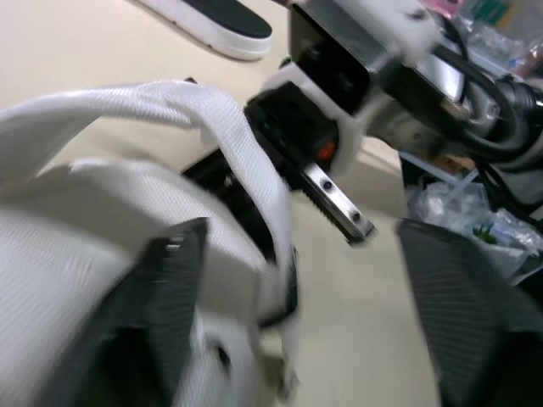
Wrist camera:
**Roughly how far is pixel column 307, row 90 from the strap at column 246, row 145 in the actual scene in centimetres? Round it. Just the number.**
7

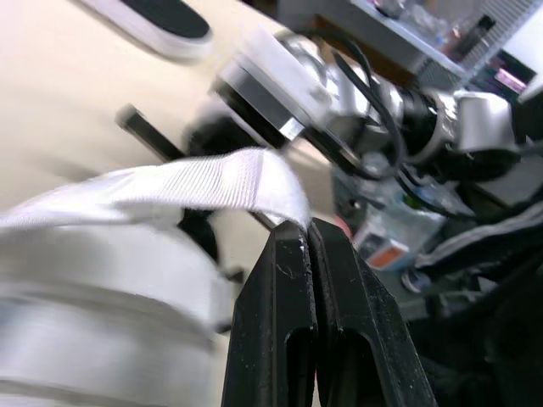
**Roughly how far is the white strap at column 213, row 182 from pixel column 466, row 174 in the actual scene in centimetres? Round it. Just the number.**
29

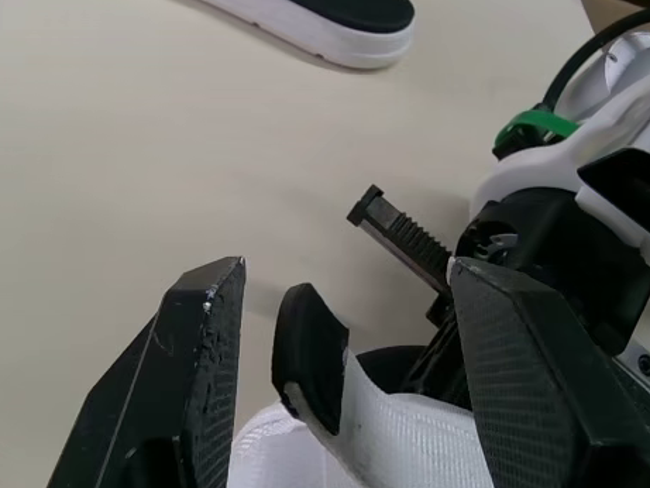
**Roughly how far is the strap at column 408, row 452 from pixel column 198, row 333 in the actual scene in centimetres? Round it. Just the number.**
6

